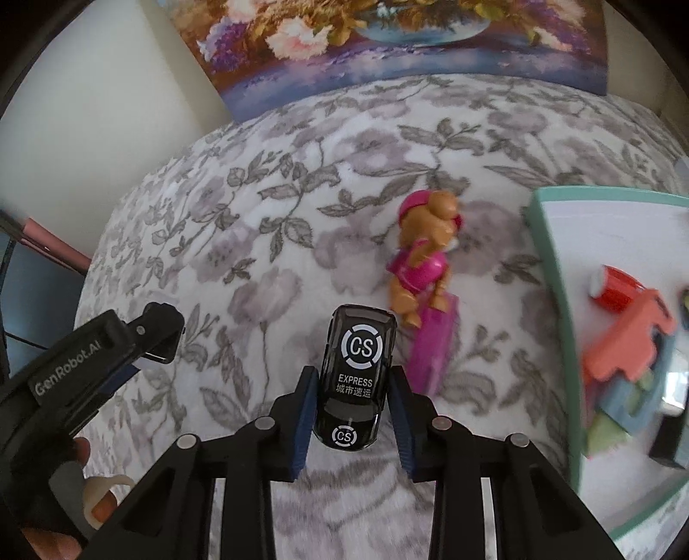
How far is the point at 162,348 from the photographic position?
0.450 ft

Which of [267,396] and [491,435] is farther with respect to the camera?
[267,396]

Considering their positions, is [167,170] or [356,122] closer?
[356,122]

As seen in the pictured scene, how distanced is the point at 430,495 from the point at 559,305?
130 millimetres

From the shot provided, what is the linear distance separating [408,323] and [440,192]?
2.99 inches

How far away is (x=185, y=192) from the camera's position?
30.7 cm

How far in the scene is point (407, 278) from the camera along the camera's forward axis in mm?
136

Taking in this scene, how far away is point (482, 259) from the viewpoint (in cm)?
15.1

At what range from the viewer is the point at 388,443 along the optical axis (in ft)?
0.447

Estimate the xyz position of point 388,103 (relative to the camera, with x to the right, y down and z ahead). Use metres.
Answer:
(0.043, -0.223, 0.231)

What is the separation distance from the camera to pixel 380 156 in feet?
0.668

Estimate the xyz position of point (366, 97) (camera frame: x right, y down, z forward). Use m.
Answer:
(0.020, -0.248, 0.247)

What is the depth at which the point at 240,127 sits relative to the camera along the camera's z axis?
32.2 centimetres

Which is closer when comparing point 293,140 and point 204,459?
point 204,459

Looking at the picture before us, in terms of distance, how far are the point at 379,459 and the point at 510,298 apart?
0.123 metres

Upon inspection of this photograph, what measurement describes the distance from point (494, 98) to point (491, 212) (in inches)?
6.88

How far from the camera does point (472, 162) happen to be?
0.174 metres
